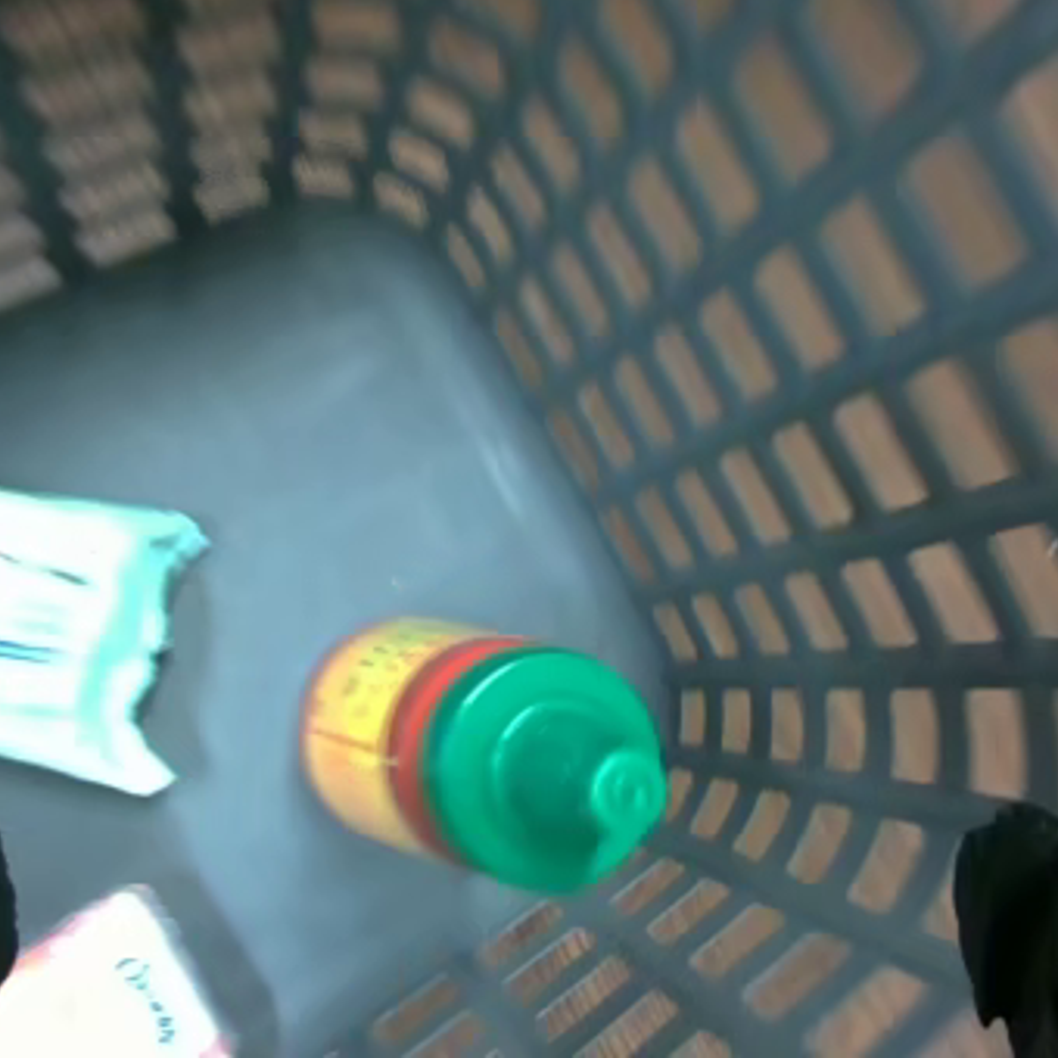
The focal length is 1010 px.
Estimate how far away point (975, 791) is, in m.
0.213
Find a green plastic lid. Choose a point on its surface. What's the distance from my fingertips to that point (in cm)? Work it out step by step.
Where the fingertips would meet: at (490, 857), depth ≈ 9.5 cm
Green plastic lid: at (543, 760), depth ≈ 15.9 cm
Ahead = object depth − fingertip depth = 15.9 − 9.5 = 6.4 cm
Right of the fingertips ≈ 0.8 cm
Down from the fingertips ≈ 0.7 cm
Distance = √(ahead² + right² + down²) = √(6.4² + 0.8² + 0.7²) = 6.5 cm
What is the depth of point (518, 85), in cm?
24.7
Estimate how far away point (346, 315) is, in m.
0.328
